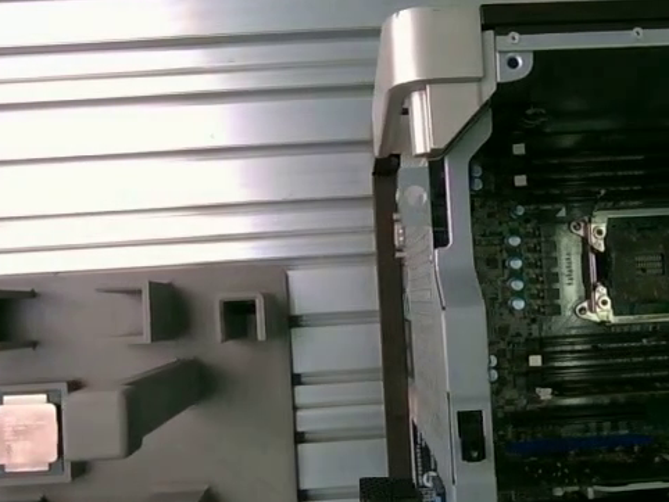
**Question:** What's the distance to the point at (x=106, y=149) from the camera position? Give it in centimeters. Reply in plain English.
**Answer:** From the viewpoint of this photo, the point at (x=106, y=149) is 39.3 cm away.

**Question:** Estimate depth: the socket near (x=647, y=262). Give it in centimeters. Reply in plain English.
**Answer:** The socket near (x=647, y=262) sits 35.5 cm from the camera.

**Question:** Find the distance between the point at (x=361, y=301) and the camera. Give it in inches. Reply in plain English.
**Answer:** In camera coordinates, the point at (x=361, y=301) has a depth of 14.9 in.

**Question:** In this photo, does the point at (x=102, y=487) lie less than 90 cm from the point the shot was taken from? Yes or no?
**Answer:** yes

